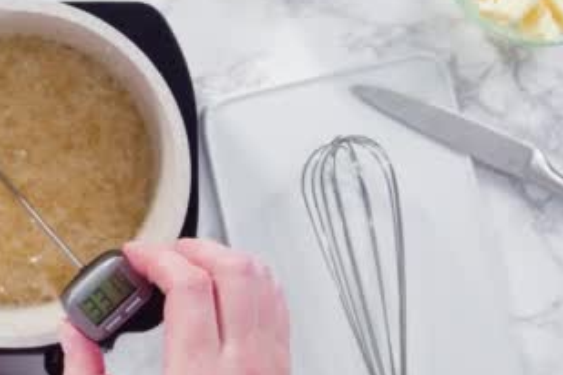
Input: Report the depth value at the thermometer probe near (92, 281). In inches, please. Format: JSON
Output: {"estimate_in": 30.5}
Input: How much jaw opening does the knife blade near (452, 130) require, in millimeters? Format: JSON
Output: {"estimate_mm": 20}
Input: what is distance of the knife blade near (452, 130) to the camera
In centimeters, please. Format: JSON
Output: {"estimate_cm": 94.0}
